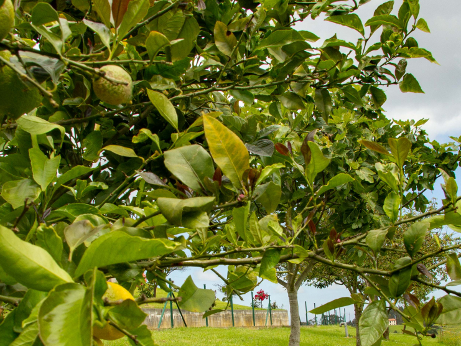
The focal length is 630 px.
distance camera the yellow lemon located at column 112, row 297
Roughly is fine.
About 27 inches

